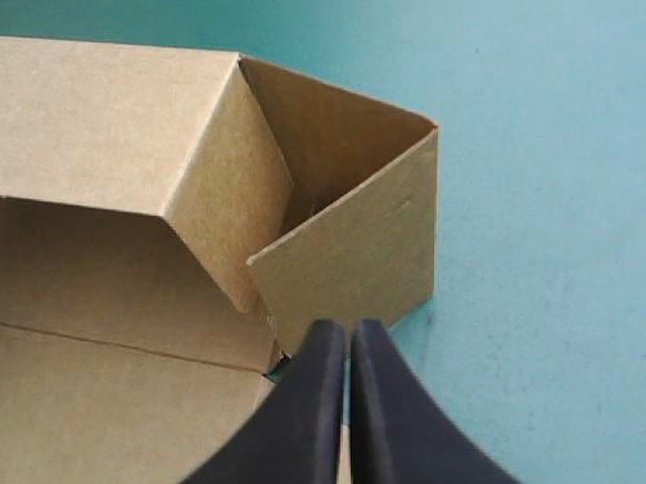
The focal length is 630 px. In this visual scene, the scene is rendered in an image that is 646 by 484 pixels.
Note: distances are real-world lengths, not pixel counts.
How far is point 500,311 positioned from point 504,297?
1.0 centimetres

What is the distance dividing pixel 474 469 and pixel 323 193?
346mm

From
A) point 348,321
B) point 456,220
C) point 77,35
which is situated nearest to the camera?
point 348,321

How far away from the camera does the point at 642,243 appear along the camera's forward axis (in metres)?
0.420

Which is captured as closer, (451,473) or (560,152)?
(451,473)

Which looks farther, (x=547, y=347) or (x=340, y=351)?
(x=547, y=347)

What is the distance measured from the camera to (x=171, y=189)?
26.6 centimetres

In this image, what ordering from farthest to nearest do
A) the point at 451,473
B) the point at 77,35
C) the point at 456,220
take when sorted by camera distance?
the point at 77,35 → the point at 456,220 → the point at 451,473

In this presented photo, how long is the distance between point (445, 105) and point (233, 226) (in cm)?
22.2

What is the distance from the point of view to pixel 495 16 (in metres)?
0.499

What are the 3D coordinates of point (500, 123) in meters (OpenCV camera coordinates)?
(0.132, -0.088, 0.466)

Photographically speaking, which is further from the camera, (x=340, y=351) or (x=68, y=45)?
(x=68, y=45)

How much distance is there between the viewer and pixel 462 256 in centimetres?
43.6

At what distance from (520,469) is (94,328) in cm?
29.6

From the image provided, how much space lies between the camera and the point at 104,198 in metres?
0.268

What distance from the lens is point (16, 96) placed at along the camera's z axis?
0.302 meters

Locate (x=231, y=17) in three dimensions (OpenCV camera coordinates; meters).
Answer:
(-0.079, -0.194, 0.539)

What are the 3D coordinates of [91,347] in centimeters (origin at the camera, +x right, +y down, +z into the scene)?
(-16.0, 7.2, 45.2)

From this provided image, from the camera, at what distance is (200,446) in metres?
0.420

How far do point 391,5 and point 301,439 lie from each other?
0.494m

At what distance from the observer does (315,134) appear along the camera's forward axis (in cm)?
34.3

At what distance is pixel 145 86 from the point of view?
294 mm

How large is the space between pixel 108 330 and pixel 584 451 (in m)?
0.319
